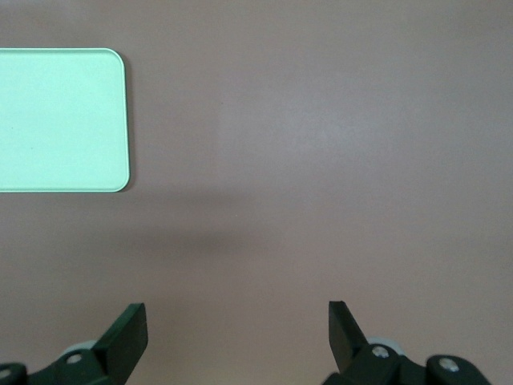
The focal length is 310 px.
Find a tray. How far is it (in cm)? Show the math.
Pixel: (65, 135)
Opposite edges: (64, 49), (64, 191)
Size in the image = 191 - 49 = 142 px
Actual size ≈ 26.6 cm
Depth = focal length × actual size / size in the image = 310 × 26.6 / 142 = 58.1 cm
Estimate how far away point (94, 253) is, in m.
0.62
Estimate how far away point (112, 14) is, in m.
0.56
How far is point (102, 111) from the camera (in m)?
0.58
